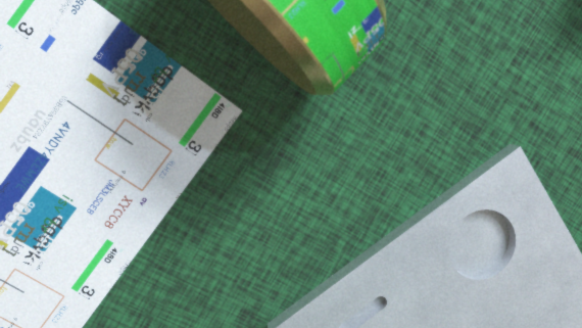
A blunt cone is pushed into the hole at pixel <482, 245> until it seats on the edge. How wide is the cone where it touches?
4 centimetres
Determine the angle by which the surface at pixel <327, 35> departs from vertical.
54 deg
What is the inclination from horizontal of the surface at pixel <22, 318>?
0 deg
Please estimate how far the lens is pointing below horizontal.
79 deg
